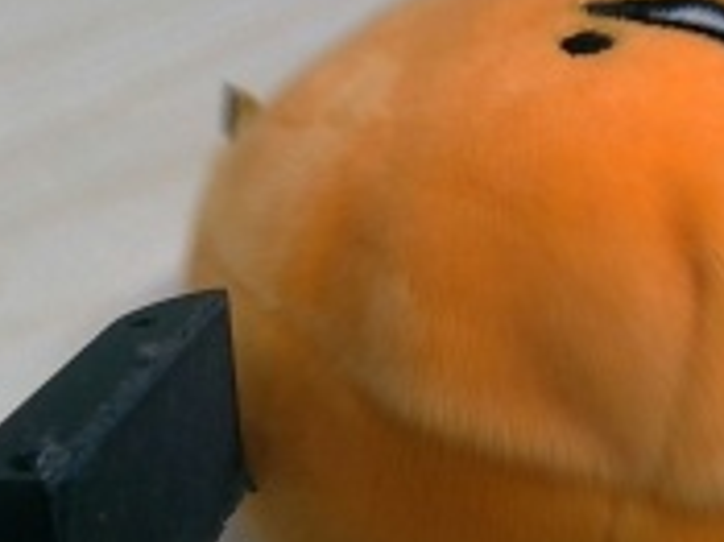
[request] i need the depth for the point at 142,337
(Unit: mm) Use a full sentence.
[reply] The point at 142,337 sits 85 millimeters from the camera.
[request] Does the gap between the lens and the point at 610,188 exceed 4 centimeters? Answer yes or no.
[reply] Yes
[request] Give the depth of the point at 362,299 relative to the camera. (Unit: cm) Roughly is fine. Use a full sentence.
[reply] From the lens, the point at 362,299 is about 9 centimeters away.
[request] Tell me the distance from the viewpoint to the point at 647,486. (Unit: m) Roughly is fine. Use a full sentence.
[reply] The camera is separated from the point at 647,486 by 0.09 meters.
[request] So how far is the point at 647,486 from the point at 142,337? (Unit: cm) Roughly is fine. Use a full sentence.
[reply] The straight-line distance between the point at 647,486 and the point at 142,337 is 5 centimeters.
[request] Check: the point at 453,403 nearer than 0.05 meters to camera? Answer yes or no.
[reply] No
